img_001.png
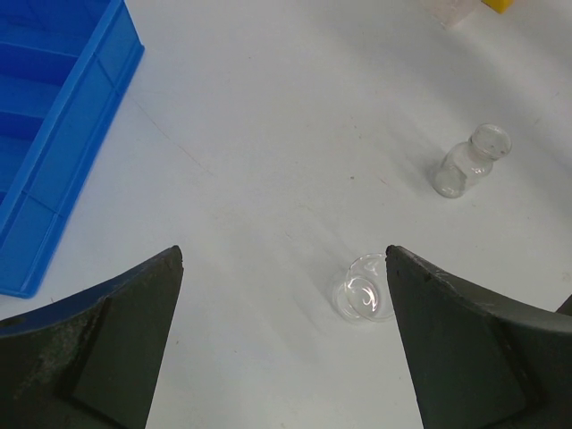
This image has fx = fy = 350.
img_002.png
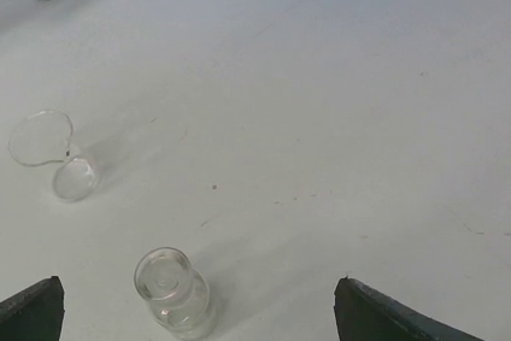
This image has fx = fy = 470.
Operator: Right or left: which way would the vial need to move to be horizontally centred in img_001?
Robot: left
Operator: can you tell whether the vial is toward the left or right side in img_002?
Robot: left
